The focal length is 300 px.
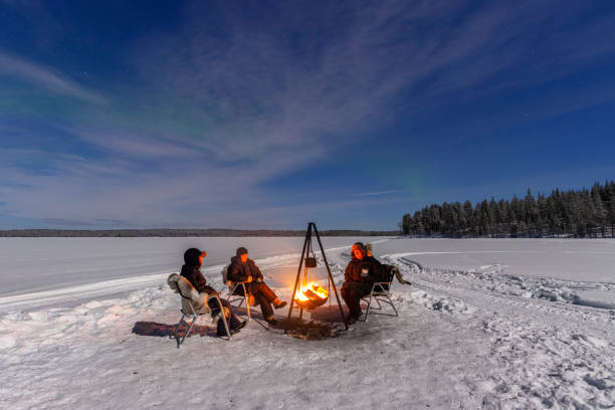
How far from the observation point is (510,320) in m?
5.86

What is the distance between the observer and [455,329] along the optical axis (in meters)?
5.54

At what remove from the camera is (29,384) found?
3717 mm

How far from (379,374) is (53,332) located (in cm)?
589

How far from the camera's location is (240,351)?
477cm

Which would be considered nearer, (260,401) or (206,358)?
(260,401)

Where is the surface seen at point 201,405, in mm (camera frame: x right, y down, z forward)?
(-1145, 2165, 3242)

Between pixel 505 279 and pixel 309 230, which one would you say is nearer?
pixel 309 230

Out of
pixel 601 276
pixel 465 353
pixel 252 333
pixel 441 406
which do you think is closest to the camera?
pixel 441 406

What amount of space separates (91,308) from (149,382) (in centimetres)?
473

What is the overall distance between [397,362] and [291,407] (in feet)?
5.90

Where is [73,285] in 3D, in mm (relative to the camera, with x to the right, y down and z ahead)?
(-8725, 3021, 11211)

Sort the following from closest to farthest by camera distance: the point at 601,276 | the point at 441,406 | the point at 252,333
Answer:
the point at 441,406 → the point at 252,333 → the point at 601,276

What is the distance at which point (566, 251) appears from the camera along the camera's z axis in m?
22.6

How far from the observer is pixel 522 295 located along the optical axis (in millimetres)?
8469

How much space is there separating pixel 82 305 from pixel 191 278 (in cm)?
405

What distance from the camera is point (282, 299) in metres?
8.76

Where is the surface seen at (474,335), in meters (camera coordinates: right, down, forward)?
(2.88, 2.24, 5.17)

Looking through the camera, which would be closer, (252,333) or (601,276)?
(252,333)

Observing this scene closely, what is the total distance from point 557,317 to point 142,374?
7.67 m

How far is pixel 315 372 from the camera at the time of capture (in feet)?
13.1

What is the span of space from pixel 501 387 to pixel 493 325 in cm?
243

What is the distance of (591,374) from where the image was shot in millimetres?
3693
